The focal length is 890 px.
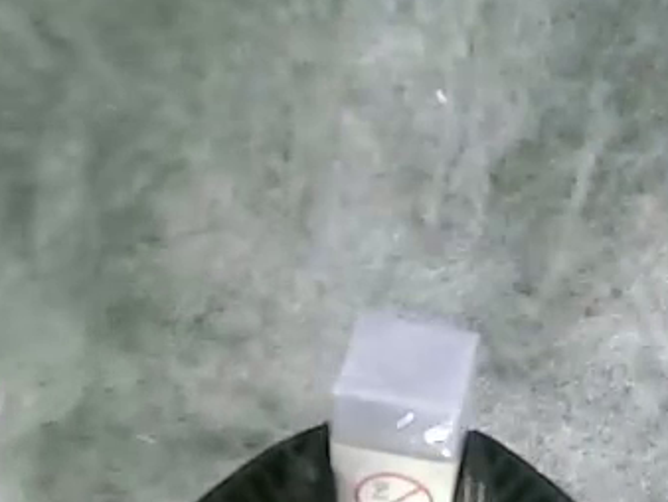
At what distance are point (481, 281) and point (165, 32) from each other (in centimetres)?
6.6

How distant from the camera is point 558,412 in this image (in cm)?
17.0

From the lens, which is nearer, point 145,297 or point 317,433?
point 317,433

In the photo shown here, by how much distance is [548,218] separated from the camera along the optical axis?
0.151m

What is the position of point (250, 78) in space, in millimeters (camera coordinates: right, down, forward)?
(-13, -27, 147)

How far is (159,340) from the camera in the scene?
173mm

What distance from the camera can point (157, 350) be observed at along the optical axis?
17.4 centimetres

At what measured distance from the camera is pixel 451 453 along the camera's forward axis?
0.120m

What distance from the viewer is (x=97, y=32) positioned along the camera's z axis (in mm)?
147

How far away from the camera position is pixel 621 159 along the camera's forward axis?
14.5cm

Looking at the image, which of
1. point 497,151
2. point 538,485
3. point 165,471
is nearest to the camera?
point 538,485

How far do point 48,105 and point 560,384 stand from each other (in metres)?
0.102

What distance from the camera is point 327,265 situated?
16.1 centimetres

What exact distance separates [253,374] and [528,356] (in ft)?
0.174

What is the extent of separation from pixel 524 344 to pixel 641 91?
0.051 metres

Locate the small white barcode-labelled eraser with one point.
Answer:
[406, 384]

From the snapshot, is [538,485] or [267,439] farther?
[267,439]

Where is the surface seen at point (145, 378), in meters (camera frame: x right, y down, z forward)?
(-0.036, 0.025, 0.177)
